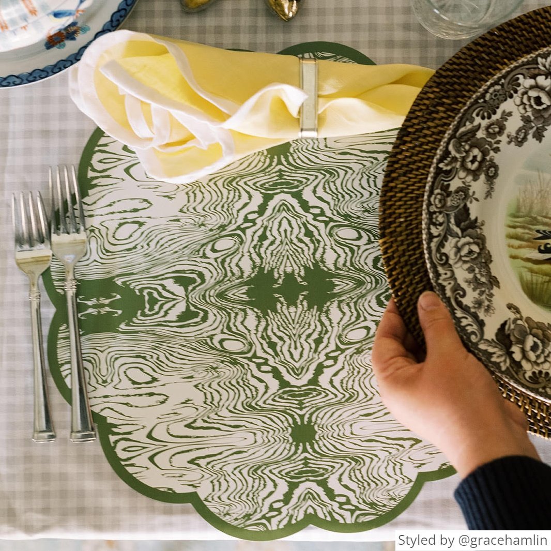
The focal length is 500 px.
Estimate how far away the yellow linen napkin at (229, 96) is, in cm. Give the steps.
Opposite edges: (69, 80), (403, 121)
True size ≈ 33.5 cm
Size in the image = √((403 - 69)² + (121 - 80)²) = 337 px
Distance from the camera = focal length × true size / size in the image = 500 × 33.5 / 337 = 49.7 cm
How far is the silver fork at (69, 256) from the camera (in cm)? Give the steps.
Opposite edges: (65, 165), (77, 441)
True size ≈ 30.6 cm
Size in the image = √((77 - 65)² + (441 - 165)²) = 276 px
Distance from the camera = focal length × true size / size in the image = 500 × 30.6 / 276 = 55.4 cm
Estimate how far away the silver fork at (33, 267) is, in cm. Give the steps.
Opposite edges: (28, 191), (46, 441)
True size ≈ 27.8 cm
Size in the image = √((46 - 28)² + (441 - 191)²) = 251 px
Distance from the camera = focal length × true size / size in the image = 500 × 27.8 / 251 = 55.4 cm
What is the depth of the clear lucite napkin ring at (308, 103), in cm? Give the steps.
Opposite edges: (309, 58), (308, 138)
True size ≈ 8.0 cm
Size in the image = √((309 - 308)² + (138 - 58)²) = 80 px
Distance from the camera = focal length × true size / size in the image = 500 × 8.0 / 80 = 50.0 cm
